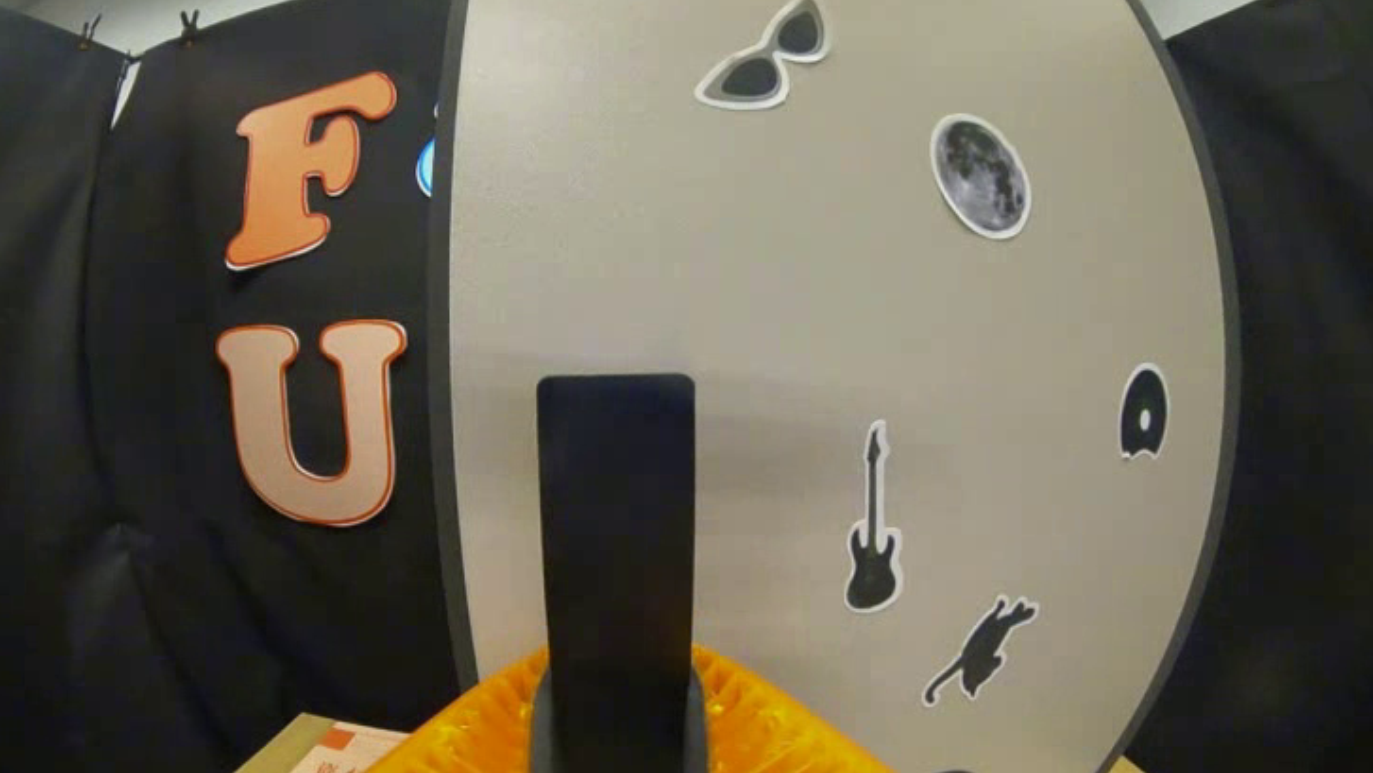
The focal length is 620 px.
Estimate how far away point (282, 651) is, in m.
0.78
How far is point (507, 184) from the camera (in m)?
0.15
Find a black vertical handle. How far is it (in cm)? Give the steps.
Location: (610, 683)
Edges: (546, 608), (692, 608)
Size in the image = 692 - 546 = 146 px
Actual size ≈ 3.1 cm
Distance from the camera = focal length * actual size / size in the image = 620 * 3.1 / 146 = 13.2 cm
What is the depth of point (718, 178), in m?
0.15
